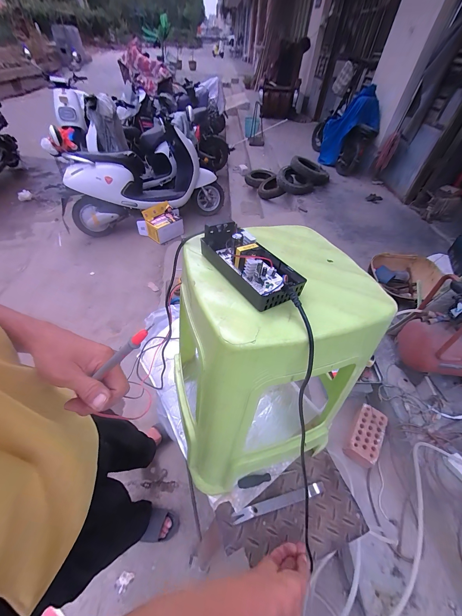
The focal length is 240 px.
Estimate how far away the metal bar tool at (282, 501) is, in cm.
55.5
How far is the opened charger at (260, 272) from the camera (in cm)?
36.1
